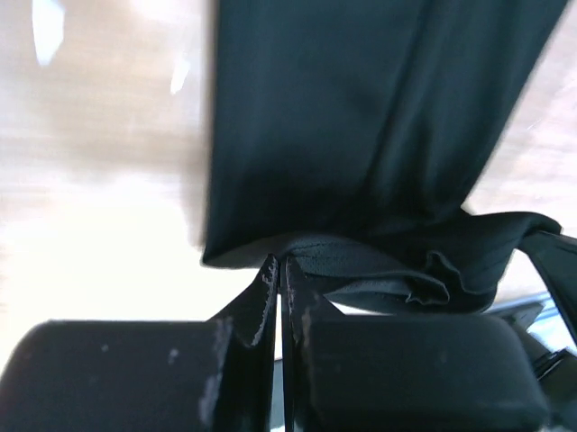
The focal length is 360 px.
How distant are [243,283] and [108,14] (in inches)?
6.41

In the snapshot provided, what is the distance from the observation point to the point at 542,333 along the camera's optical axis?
59.8 cm

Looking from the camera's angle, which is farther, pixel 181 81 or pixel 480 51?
pixel 480 51

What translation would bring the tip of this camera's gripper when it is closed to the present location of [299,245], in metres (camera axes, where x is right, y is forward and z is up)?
(0.008, 0.011, 0.006)

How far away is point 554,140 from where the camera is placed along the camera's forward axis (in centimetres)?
30.7

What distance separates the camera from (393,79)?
0.189 m

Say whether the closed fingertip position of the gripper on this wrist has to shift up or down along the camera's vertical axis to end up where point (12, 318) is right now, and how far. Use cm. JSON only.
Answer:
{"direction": "down", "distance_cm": 3.2}

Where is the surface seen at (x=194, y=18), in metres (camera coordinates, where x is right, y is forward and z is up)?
(-0.038, 0.141, 0.081)

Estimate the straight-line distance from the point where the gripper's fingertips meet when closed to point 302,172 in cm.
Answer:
6.5

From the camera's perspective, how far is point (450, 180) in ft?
0.814

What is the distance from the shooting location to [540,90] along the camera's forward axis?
26.2cm

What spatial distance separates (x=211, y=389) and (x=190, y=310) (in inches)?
8.22

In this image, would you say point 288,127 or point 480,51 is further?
point 480,51

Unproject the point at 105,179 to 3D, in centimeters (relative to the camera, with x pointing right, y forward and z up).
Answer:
(-8.3, 16.0, 1.7)

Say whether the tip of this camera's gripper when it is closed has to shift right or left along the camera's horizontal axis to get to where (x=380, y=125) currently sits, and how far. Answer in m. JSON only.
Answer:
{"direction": "right", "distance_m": 0.055}

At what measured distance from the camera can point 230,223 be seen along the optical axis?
7.67 inches

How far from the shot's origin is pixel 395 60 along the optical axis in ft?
0.603

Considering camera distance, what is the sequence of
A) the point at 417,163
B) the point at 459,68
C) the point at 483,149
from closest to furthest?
the point at 459,68
the point at 417,163
the point at 483,149

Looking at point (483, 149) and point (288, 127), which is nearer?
point (288, 127)

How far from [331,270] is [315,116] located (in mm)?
78

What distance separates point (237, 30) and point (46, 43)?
2.82 inches

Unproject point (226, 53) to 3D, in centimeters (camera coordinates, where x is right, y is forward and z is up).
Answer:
(-2.7, 15.3, 7.1)

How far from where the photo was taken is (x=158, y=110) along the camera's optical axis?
0.154 meters

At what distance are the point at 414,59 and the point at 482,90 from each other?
64 millimetres

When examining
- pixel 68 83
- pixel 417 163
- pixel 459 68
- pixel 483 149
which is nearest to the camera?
pixel 68 83

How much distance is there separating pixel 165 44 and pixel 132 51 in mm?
13

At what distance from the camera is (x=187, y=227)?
7.56 inches
